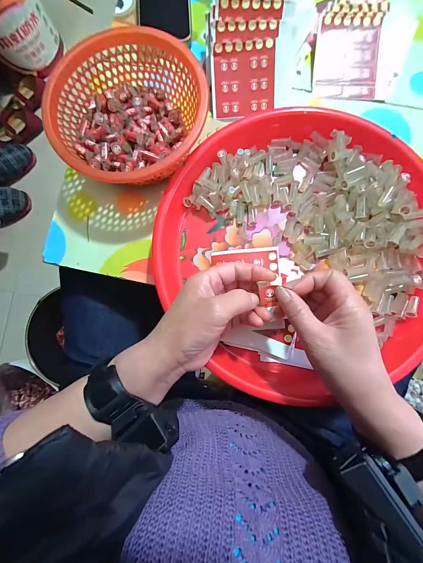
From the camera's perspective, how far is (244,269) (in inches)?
9.98

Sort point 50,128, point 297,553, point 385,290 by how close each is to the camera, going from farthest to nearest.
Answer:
point 385,290 → point 50,128 → point 297,553

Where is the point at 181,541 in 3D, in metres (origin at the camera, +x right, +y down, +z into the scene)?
(-0.019, 0.167, 0.159)

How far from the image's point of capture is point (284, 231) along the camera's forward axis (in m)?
0.311

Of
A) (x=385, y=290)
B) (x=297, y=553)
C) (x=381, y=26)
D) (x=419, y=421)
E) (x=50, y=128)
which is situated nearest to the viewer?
(x=297, y=553)

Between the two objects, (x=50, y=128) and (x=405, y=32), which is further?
(x=405, y=32)

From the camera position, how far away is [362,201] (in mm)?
288

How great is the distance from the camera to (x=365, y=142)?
0.300m

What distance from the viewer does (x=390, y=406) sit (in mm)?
193

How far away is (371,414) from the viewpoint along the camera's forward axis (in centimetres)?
19.3

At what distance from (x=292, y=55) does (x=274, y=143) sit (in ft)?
0.377

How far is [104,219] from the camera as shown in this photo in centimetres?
32.9

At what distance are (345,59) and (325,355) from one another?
39.1cm

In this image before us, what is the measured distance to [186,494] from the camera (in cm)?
18.5

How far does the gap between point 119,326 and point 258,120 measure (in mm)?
336

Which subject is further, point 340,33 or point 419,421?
point 340,33

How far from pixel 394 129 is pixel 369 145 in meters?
0.074

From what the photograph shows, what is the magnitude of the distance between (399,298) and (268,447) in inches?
8.90

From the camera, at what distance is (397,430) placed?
19.2 centimetres

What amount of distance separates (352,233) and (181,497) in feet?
1.011

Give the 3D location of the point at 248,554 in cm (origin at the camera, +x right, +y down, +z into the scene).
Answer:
(2.4, 17.7, 16.1)

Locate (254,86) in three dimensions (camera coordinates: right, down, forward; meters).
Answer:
(0.057, -0.256, 0.326)

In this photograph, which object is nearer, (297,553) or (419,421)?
(297,553)
